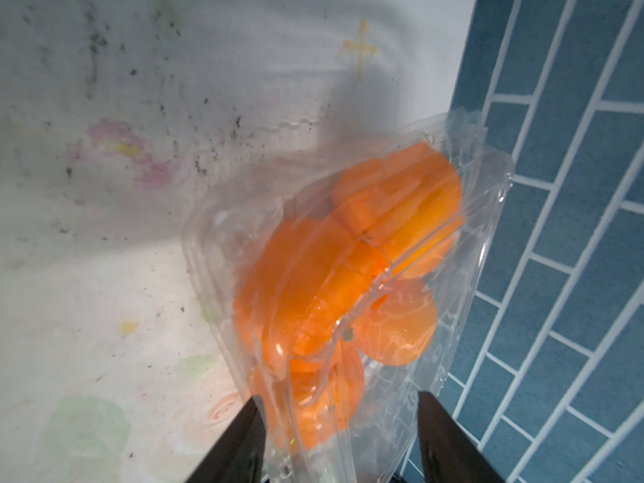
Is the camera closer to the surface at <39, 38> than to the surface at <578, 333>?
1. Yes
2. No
1.
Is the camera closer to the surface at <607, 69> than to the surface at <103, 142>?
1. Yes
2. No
2.
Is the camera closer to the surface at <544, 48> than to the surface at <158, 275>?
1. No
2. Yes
1.
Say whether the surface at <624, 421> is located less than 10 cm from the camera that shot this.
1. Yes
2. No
2.
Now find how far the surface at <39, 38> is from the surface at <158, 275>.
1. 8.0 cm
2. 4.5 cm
1.
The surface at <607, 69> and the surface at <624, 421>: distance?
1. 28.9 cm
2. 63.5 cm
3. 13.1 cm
1.
